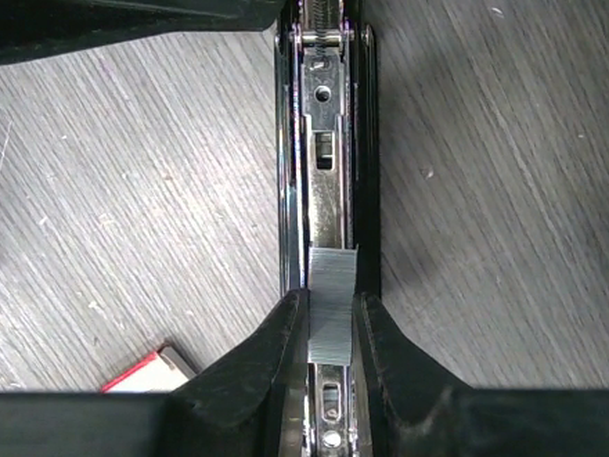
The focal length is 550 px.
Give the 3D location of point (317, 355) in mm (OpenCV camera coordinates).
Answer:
(4, 35, 148)

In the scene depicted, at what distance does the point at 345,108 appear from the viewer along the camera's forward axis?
5.97 inches

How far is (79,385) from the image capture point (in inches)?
8.49

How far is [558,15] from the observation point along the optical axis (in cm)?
16.3

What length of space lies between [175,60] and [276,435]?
0.143m

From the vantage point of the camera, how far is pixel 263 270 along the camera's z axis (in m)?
0.195

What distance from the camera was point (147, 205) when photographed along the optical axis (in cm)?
19.4

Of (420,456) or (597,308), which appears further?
(597,308)

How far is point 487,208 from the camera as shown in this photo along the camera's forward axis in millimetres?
180

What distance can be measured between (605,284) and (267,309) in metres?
0.119

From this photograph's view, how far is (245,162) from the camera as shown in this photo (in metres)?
0.186

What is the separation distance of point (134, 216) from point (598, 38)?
0.164 metres

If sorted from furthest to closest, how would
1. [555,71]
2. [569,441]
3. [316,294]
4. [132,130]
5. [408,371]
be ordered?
[132,130] > [555,71] > [316,294] > [408,371] > [569,441]

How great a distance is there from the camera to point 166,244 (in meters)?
0.197

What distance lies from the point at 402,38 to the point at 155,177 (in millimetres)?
94

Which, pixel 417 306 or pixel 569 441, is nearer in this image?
pixel 569 441

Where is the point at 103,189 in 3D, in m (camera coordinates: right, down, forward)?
(-0.070, -0.014, 0.194)

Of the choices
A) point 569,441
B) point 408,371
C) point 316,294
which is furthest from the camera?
point 316,294

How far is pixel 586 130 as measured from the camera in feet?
0.558

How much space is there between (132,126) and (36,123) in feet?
0.110

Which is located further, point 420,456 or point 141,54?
point 141,54

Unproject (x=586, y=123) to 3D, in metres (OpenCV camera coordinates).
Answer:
(0.091, -0.034, 0.170)

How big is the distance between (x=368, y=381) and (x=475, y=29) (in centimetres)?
12.6
